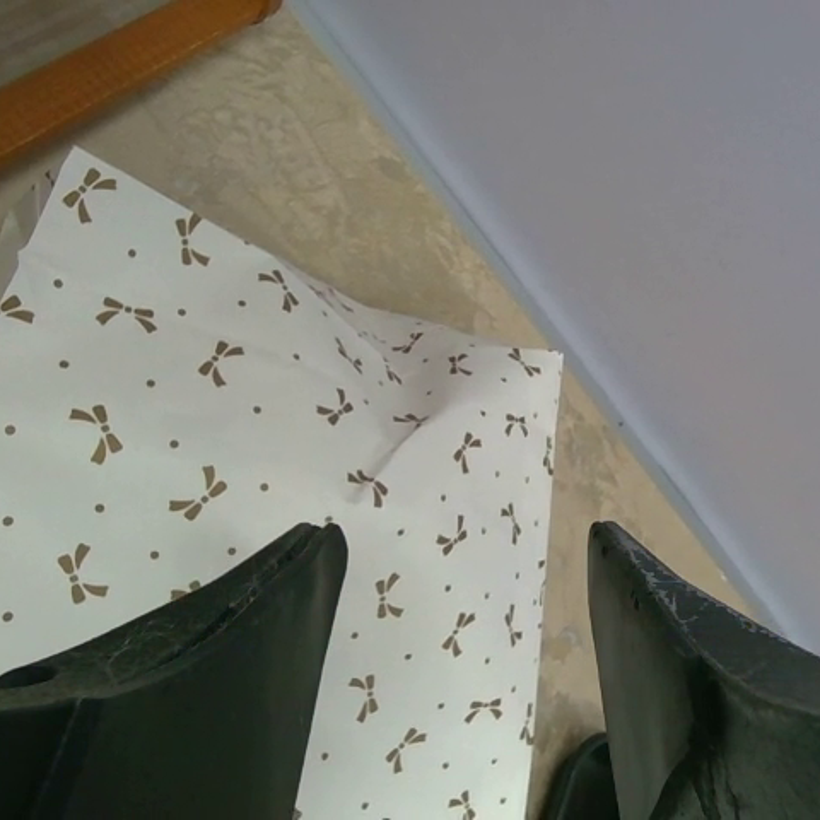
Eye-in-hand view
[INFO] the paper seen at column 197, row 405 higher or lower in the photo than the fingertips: higher
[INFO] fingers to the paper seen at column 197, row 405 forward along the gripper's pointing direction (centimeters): 7.8
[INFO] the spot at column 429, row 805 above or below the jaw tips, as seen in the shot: below
